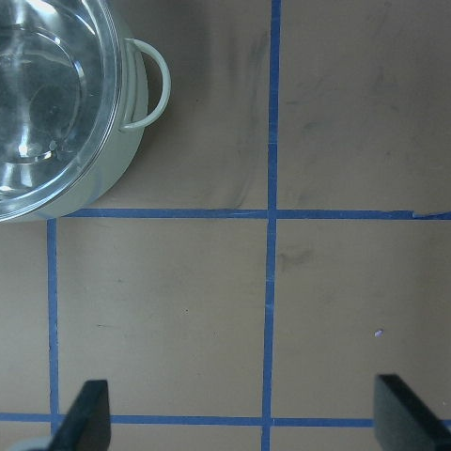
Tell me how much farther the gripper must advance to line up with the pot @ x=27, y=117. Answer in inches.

Close to 7.9 in.

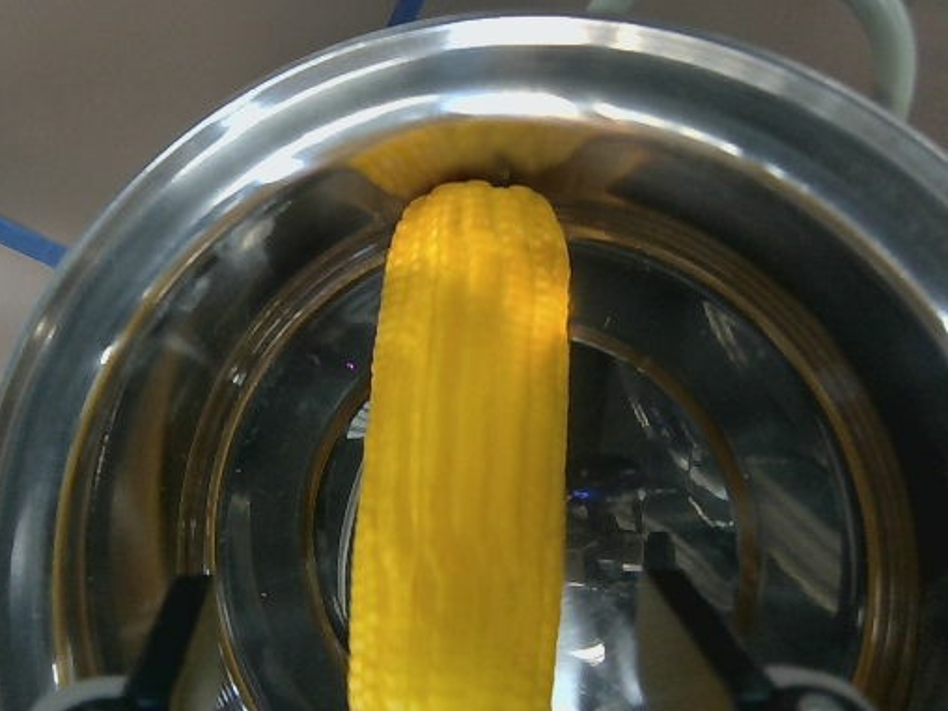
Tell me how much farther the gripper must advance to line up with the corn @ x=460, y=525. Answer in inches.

Close to 1.1 in.

